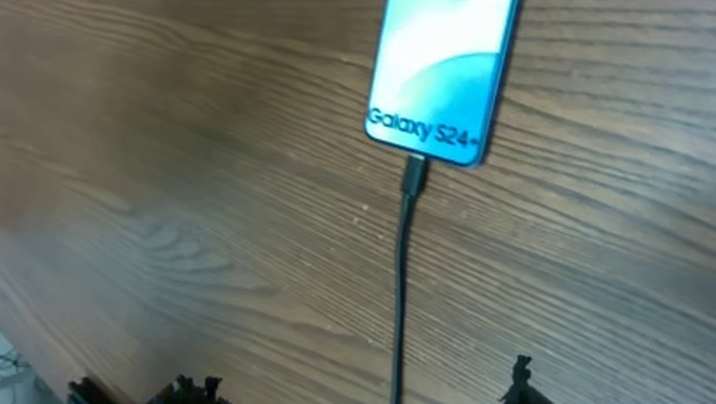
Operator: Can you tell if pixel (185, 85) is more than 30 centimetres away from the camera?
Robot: yep
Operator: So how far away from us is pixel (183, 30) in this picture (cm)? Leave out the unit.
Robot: 43.2
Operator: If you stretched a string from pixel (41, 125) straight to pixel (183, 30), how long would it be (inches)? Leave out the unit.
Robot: 10.5
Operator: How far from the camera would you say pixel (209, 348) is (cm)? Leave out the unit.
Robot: 44.6
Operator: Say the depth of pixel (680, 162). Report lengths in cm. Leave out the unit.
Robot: 23.3
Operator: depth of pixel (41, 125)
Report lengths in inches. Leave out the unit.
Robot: 23.6
